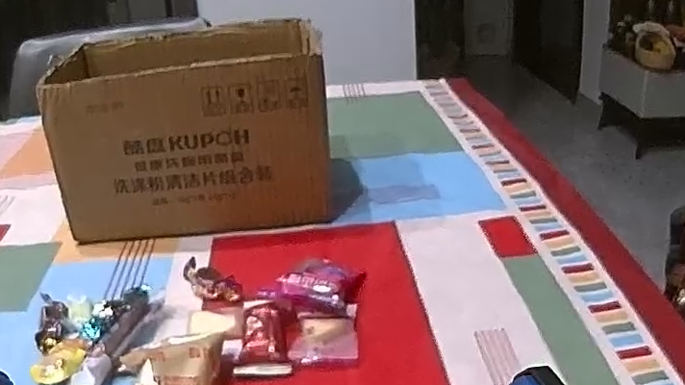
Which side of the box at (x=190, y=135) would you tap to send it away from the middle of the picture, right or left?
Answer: right
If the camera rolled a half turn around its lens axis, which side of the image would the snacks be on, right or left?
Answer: right
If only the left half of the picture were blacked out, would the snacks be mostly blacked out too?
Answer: yes
